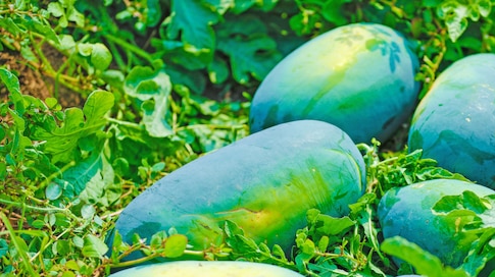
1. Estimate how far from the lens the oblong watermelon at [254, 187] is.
Roughly 5.3 feet.
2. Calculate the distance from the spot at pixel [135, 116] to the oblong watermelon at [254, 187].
I'd say 1.4 feet.
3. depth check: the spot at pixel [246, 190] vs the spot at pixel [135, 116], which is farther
I'd go with the spot at pixel [135, 116].
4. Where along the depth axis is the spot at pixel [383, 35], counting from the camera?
It's roughly 6.2 feet from the lens.
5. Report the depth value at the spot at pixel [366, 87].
Depth: 5.9 feet.
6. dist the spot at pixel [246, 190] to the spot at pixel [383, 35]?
Approximately 1.4 feet.
